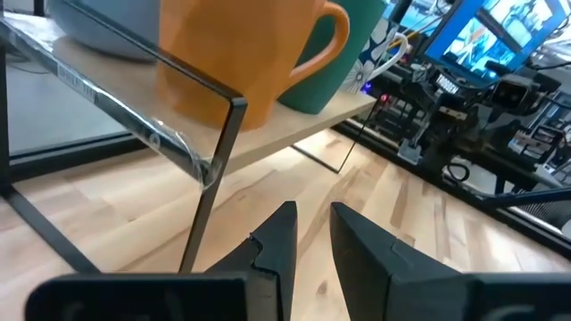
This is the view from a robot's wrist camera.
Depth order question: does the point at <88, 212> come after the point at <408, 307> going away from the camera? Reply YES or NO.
YES
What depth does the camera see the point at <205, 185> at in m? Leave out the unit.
0.143
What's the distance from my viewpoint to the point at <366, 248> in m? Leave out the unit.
0.069
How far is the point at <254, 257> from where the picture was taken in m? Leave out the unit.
0.064
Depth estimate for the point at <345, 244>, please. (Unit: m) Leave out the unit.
0.083
